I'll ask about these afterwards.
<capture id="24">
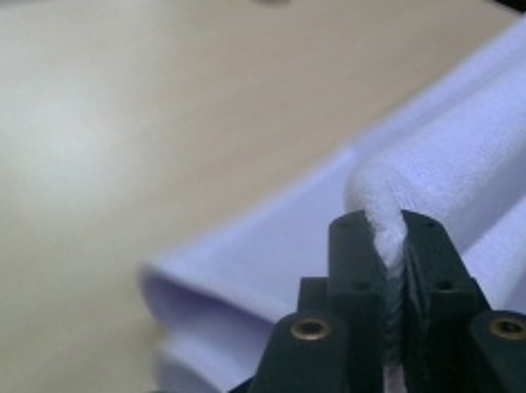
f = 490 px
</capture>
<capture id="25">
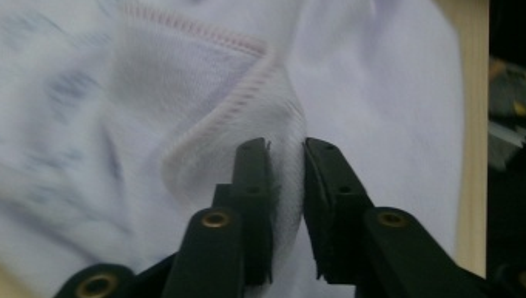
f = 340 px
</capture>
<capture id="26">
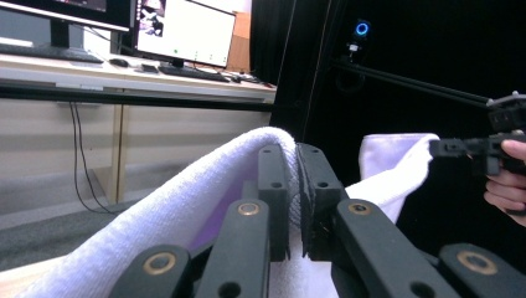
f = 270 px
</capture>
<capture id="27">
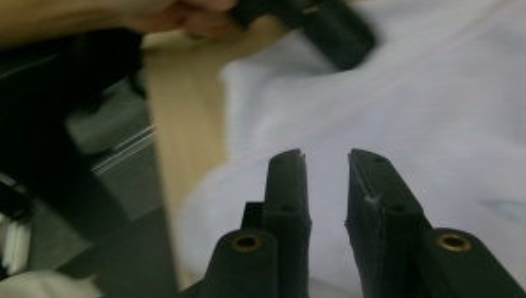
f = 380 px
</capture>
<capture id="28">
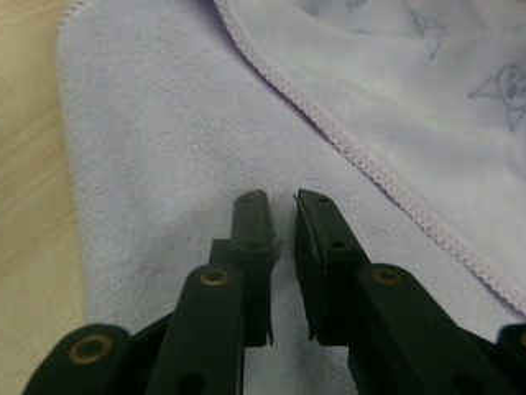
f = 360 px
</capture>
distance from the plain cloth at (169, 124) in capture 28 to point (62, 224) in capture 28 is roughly 0.04 m
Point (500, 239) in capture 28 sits 0.15 m from the camera.
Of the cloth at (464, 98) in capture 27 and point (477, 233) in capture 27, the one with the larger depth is the cloth at (464, 98) in capture 27.
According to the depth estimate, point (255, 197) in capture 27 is 0.20 m from the camera.
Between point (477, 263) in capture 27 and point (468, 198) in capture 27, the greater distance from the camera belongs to point (468, 198) in capture 27.
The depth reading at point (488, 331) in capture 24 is 0.06 m.
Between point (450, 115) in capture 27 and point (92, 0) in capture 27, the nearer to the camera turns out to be point (450, 115) in capture 27.
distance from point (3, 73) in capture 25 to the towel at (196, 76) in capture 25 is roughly 0.12 m
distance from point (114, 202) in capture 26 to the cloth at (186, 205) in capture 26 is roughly 1.67 m
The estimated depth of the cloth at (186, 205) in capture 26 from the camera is 0.09 m.
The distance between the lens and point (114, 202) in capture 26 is 1.52 m.
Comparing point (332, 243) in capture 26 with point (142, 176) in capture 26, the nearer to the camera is point (332, 243) in capture 26.
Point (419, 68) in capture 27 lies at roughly 0.20 m from the camera.
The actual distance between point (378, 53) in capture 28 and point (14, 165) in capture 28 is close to 0.17 m.
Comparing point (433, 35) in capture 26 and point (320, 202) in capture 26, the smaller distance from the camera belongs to point (320, 202) in capture 26.
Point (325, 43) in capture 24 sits 0.46 m from the camera.
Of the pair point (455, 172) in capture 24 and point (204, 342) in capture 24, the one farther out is point (204, 342) in capture 24.
